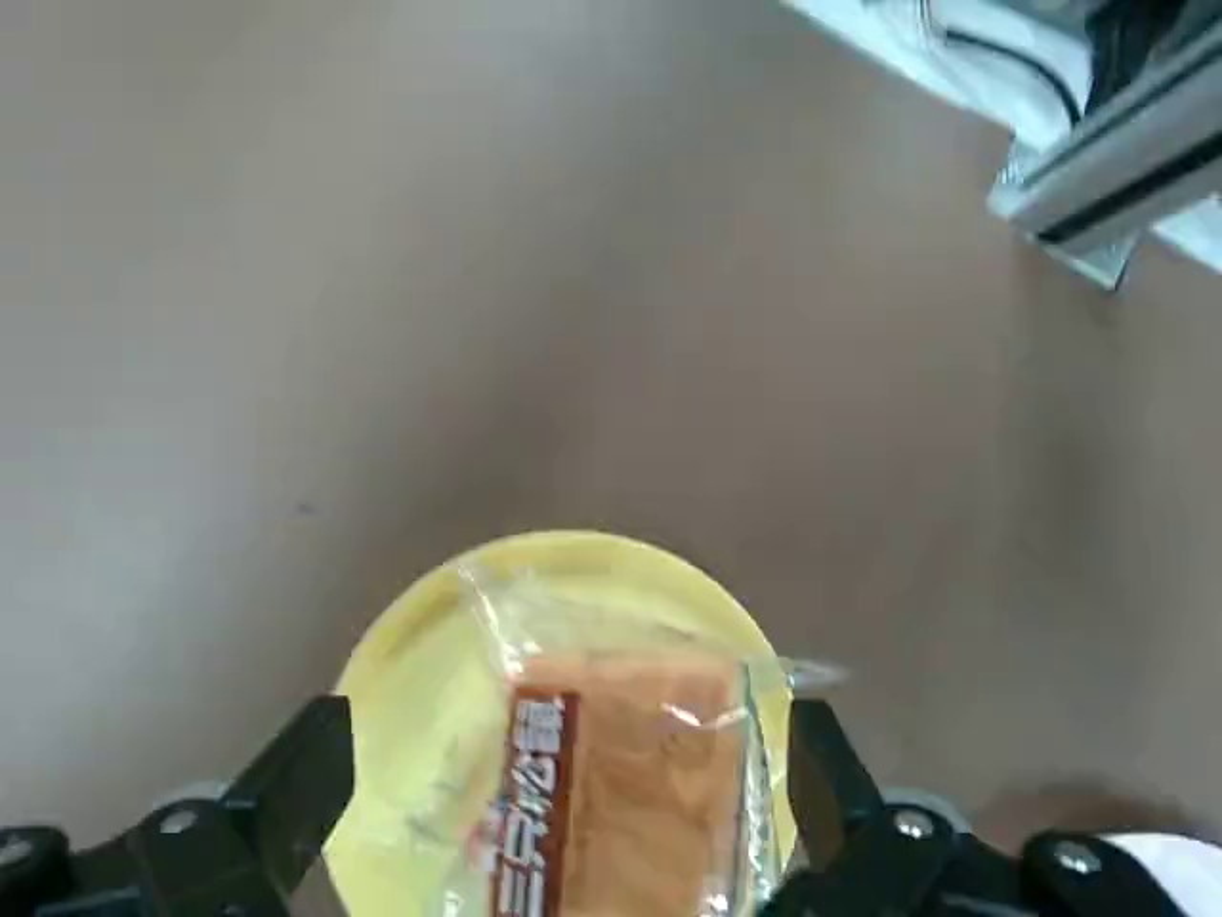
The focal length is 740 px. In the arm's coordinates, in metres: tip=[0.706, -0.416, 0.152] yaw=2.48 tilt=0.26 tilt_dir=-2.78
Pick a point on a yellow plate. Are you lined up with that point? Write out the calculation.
Yellow plate: at (417, 682)
Where the gripper would land: (550, 627)
Offset right in the picture ≈ -0.052 m
Offset up in the picture ≈ -0.021 m
Picture right, in the arm's axes = (cos(yaw), sin(yaw)) = (cos(2.48), sin(2.48)) = (-0.789, 0.614)
Picture up, in the arm's axes = (-sin(yaw), cos(yaw)) = (-0.614, -0.789)
Move = offset right * picture right + offset up * picture up = -0.052 * (-0.789, 0.614) + (-0.021) * (-0.614, -0.789) = (0.054, -0.015) m
Goal = tip + move = (0.706, -0.416) + (0.054, -0.015) = (0.760, -0.431) m
Length of the move = sqrt(0.054^2 + (-0.015)^2) = 0.056 m
Lined up (within 0.02 m)? 0.056 >= 0.02, so no
